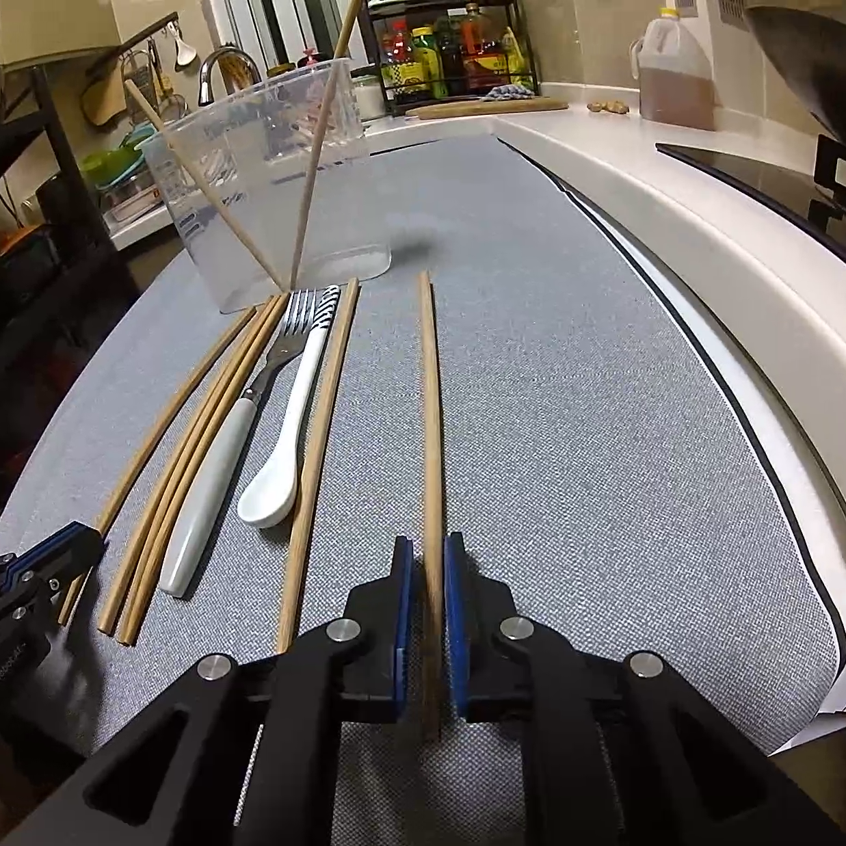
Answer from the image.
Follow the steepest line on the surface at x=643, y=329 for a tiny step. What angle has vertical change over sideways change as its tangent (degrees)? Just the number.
0
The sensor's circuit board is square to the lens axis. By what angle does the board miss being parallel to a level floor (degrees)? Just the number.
44
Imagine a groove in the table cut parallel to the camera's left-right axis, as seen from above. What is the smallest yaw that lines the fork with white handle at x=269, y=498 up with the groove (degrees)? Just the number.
89
